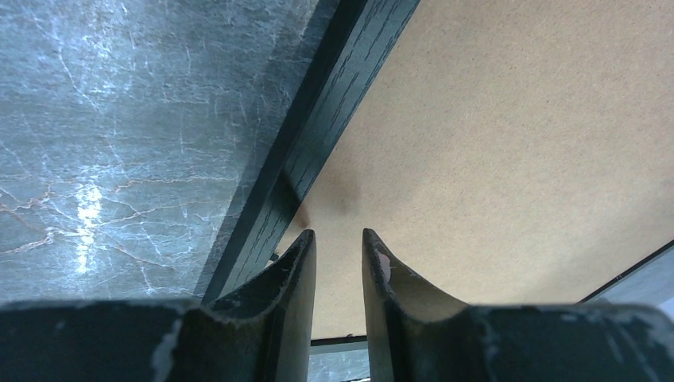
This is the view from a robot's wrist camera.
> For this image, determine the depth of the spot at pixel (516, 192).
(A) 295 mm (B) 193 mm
B
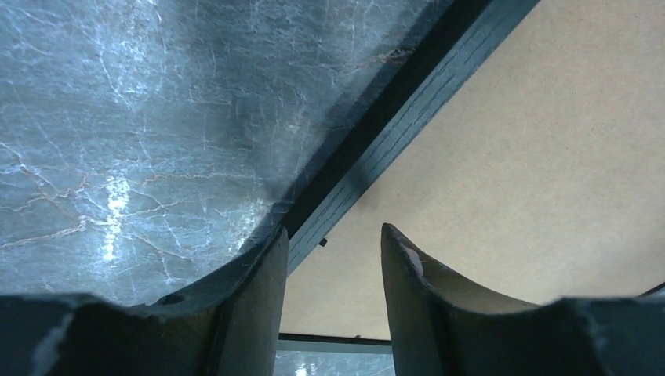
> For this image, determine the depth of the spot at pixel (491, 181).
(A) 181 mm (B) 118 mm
A
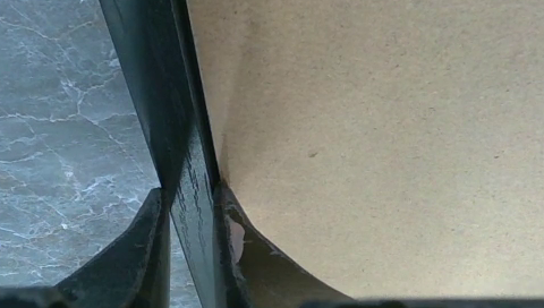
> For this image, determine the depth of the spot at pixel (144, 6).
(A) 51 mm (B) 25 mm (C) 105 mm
C
